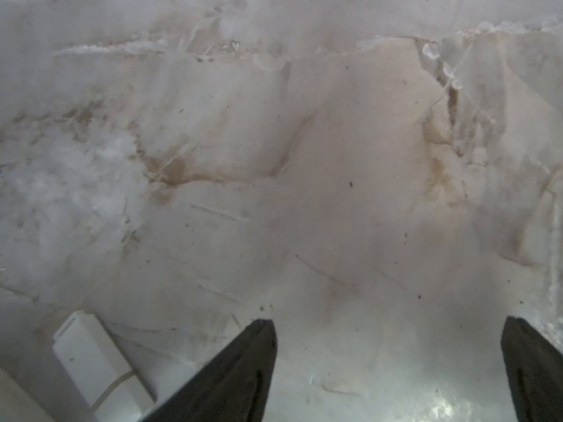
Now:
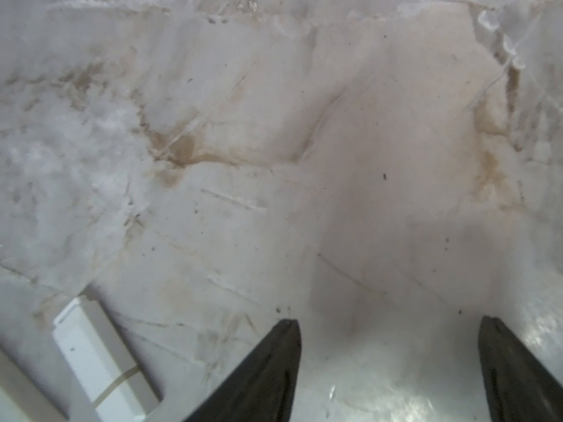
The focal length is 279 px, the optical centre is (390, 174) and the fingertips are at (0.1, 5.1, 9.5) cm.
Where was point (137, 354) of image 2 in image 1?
[132, 359]
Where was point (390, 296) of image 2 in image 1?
[359, 288]
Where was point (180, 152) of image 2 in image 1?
[172, 173]
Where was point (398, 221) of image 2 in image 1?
[364, 222]
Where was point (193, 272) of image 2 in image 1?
[185, 280]
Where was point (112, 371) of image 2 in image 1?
[109, 377]
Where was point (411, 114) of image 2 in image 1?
[371, 130]
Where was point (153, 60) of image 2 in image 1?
[149, 95]
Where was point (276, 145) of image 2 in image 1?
[257, 163]
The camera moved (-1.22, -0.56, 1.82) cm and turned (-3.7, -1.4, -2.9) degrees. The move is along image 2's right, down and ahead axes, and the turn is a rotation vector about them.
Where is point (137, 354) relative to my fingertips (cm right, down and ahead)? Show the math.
Same point in image 1: (132, 359)
Lens distortion: small
Corrected for the turn = (132, 359) rotated by (3.7, 1.4, 2.9) degrees = (146, 318)
Disparity in y = 318 - 354 = -36 px
Pixels from centre = 318 - 174 = 144 px
Depth = (focal length · move down - pixels from centre · move ahead) / disparity = (279 · (-0.56) - 144 · 1.82) / (-36) = (-156.24 - 262.08) / (-36) = -418.32 / (-36) = 11.6 cm
Right of the camera ≈ -10.6 cm
Down from the camera ≈ 7.0 cm
Offset = (right, down, depth) - fingertips = (-10.6, 7.0, 11.6) - (0.1, 5.1, 9.5) = (-10.7, 1.9, 2.1) cm
Between the fingers? no
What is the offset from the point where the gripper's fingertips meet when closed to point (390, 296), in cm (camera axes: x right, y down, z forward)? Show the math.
Same point in image 1: (359, 288)
Lens distortion: small
Corrected for the turn = (359, 288) rotated by (3.7, 1.4, 2.9) degrees = (361, 266)
Disparity in y = 266 - 296 = -30 px
Pixels from centre = 266 - 174 = 92 px
Depth = (focal length · move down - pixels from centre · move ahead) / disparity = (279 · (-0.56) - 92 · 1.82) / (-30) = (-156.24 - 167.44) / (-30) = -323.68 / (-30) = 10.8 cm
Right of the camera ≈ 0.0 cm
Down from the camera ≈ 4.4 cm
Offset = (right, down, depth) - fingertips = (0.0, 4.4, 10.8) - (0.1, 5.1, 9.5) = (-0.1, -0.7, 1.3) cm
Between the fingers? maybe
